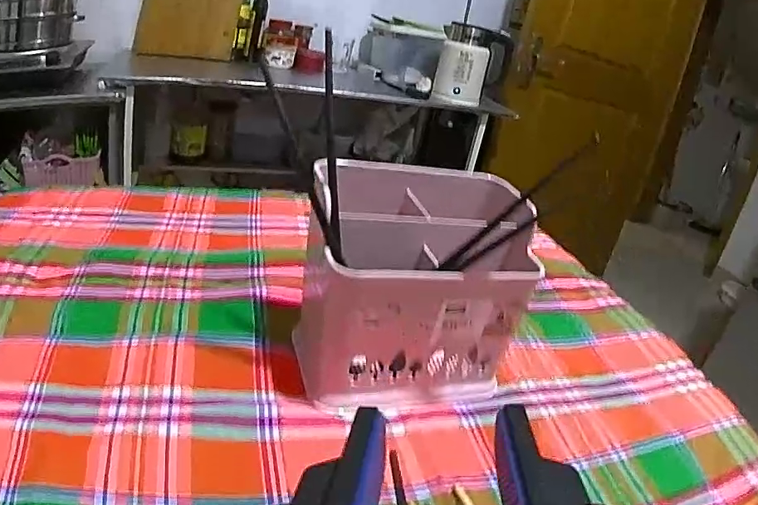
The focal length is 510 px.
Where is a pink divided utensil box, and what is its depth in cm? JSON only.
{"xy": [391, 331], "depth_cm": 31.7}
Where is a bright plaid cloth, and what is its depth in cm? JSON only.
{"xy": [91, 379], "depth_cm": 28.3}
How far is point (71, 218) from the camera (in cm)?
45.8
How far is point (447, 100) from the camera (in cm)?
139.5
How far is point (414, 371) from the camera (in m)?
0.348
